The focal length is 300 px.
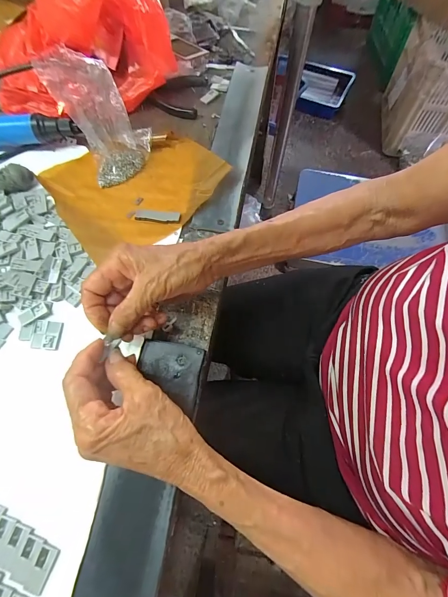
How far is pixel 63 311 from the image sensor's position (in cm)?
30.8

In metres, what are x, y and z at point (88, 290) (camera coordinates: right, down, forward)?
(-0.113, -0.006, 0.253)

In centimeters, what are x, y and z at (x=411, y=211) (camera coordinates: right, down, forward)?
(17.5, -8.1, 28.3)

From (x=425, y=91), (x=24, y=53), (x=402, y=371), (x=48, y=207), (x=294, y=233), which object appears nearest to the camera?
(x=402, y=371)

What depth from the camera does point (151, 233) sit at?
0.348 meters

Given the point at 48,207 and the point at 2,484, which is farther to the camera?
the point at 48,207

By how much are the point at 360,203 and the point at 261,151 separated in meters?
0.893

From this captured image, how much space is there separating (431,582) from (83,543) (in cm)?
24.3

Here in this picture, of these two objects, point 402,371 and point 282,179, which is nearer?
point 402,371

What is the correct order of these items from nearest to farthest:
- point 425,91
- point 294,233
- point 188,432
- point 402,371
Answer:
point 188,432, point 402,371, point 294,233, point 425,91

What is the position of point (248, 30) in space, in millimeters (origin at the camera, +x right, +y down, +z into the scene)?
(47, -499, 565)

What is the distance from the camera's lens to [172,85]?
47.3 cm

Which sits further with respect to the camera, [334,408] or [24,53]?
[24,53]

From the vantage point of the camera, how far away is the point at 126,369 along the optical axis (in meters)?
0.227

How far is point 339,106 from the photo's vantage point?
155.6cm

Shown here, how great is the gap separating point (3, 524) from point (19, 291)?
7.77 inches

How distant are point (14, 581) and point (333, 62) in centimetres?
236.8

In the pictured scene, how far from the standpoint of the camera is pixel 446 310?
0.744 ft

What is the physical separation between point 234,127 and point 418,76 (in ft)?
3.706

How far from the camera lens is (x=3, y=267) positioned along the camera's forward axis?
32.4cm

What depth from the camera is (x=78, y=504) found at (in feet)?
0.758

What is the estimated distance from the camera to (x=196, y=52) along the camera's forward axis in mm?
505

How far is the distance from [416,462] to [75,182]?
0.458 metres
